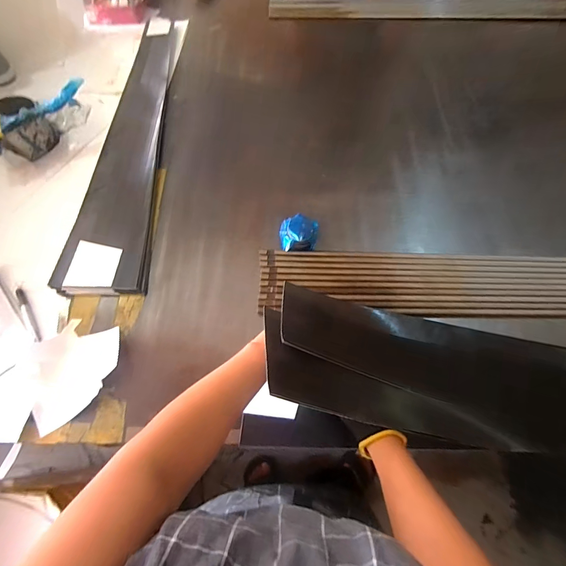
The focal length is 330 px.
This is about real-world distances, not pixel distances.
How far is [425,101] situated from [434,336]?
675 mm

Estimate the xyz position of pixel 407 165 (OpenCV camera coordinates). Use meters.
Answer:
(0.293, -0.283, 0.779)

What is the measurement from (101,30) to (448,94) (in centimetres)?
109.3

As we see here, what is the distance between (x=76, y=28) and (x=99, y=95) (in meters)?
0.32

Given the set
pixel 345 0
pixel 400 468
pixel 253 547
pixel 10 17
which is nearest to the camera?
pixel 253 547

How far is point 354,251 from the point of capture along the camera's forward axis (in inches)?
26.16

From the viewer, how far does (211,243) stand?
0.67 m

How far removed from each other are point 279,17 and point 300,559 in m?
1.33

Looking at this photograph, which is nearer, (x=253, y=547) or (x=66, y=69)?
(x=253, y=547)

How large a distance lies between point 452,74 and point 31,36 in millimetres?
1257

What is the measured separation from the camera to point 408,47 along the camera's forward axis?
3.314 feet

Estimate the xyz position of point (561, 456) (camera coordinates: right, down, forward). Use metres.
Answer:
(0.916, 0.563, 1.191)

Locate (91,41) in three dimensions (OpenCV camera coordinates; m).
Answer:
(-0.614, -0.777, 0.969)

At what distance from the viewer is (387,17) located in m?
1.05

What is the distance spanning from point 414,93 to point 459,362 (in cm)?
75.1

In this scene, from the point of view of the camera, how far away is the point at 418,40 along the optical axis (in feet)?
3.34

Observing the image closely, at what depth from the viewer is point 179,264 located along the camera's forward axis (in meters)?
0.65

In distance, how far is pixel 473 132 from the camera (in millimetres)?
810

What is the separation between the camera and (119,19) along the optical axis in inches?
39.90

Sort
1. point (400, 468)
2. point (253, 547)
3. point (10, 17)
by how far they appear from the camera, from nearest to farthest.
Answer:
point (253, 547) < point (400, 468) < point (10, 17)

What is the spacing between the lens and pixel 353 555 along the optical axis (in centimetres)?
27.7

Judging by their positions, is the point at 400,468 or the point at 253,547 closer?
the point at 253,547

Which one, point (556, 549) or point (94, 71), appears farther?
point (556, 549)
